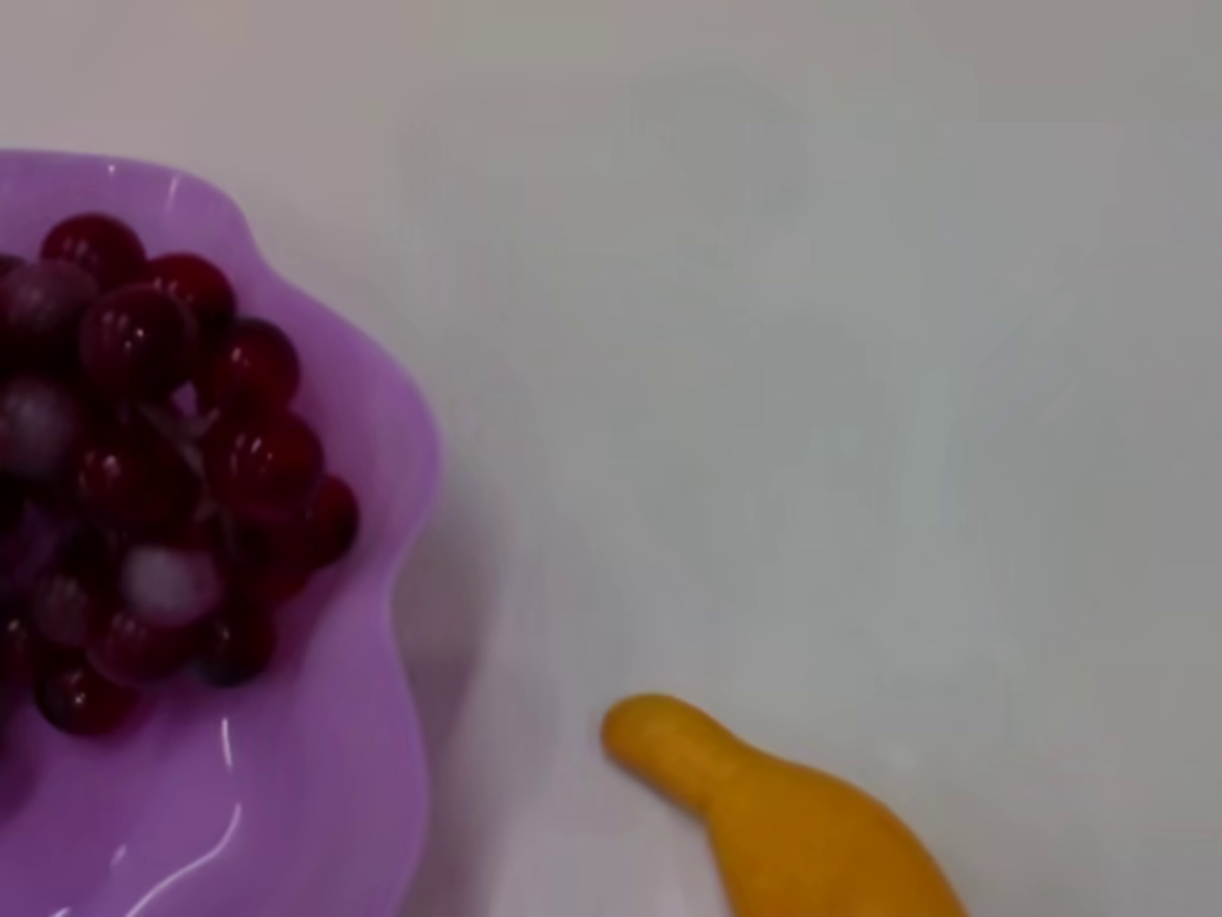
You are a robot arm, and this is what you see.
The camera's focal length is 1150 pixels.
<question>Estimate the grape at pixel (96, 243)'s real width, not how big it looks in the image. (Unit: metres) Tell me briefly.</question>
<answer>I'd put it at 0.016m.</answer>
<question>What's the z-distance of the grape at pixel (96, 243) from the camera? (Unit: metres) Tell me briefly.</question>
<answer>About 0.213m from the camera.</answer>
